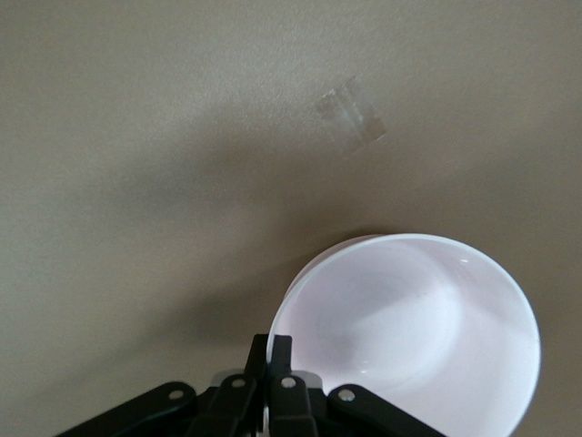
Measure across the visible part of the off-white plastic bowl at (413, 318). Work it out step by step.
Real span ≈ 11.1 cm
Edges: (293, 281), (538, 369)
Span in the image = √((538 − 293)² + (369 − 281)²) = 260 px
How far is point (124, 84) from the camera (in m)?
0.145
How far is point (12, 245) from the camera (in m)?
0.159
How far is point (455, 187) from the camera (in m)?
0.164
